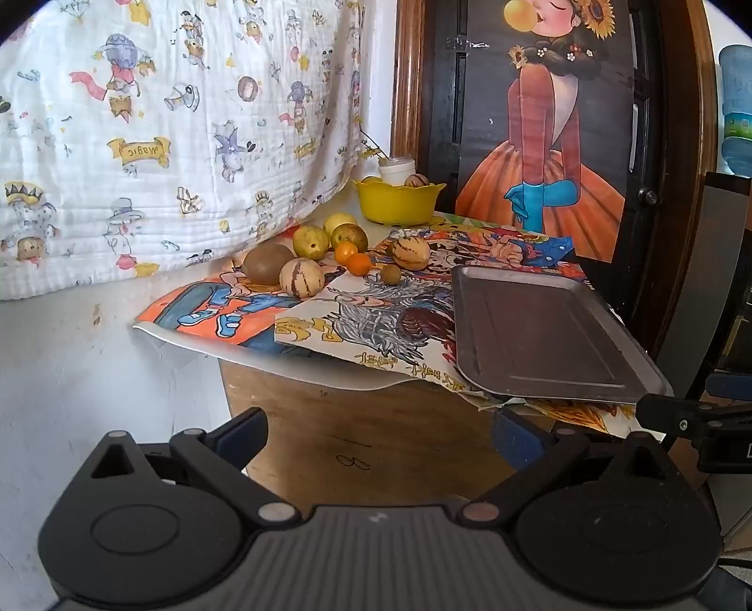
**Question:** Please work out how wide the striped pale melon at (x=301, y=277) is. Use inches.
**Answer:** 1.8

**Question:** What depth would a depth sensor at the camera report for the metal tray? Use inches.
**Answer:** 13.1

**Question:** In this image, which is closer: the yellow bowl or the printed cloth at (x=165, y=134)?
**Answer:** printed cloth

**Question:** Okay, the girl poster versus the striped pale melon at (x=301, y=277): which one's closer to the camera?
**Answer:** striped pale melon

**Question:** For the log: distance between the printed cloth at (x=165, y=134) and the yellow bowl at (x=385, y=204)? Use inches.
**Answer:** 20.6

